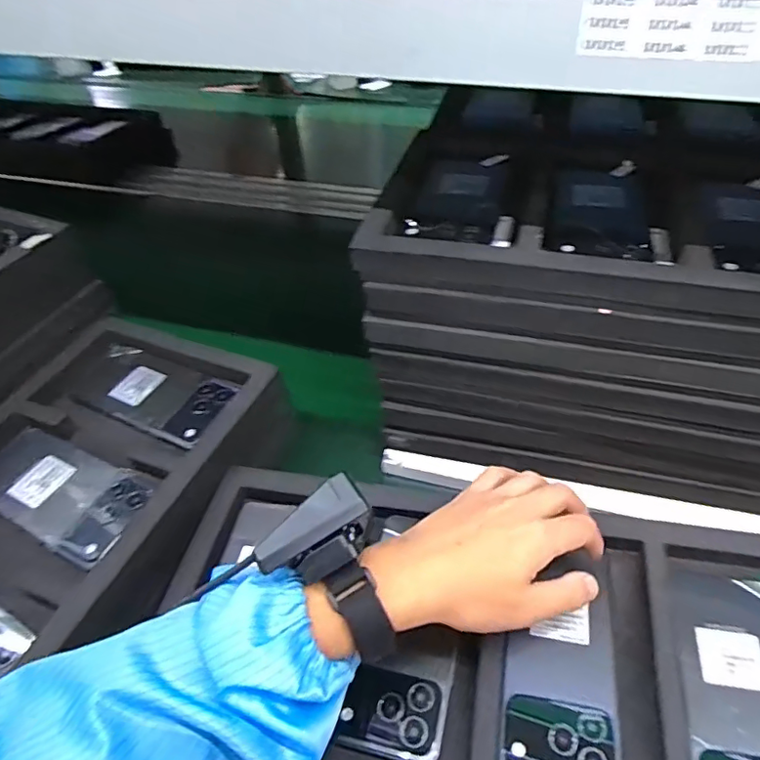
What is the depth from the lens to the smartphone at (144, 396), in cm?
53.6
